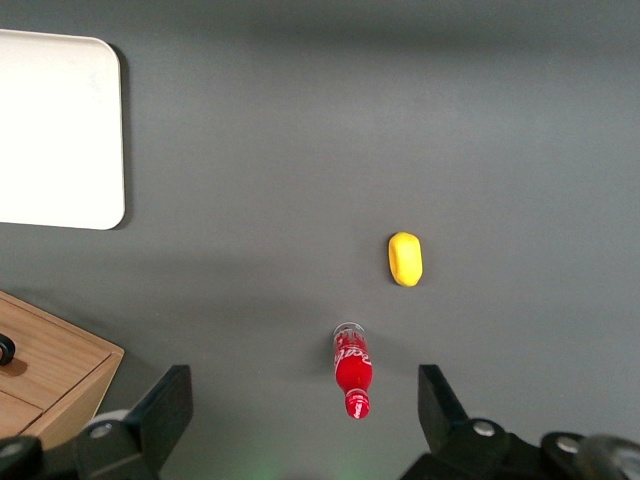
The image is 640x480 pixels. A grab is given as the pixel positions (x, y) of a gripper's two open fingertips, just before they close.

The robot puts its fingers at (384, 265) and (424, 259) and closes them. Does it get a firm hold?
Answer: Yes

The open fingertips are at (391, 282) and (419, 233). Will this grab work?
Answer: Yes

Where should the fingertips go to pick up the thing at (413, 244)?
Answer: [[382, 259], [424, 253]]

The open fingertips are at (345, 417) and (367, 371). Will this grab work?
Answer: Yes

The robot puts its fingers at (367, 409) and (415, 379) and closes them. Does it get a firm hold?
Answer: No

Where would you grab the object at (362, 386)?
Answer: [[335, 393], [373, 387]]

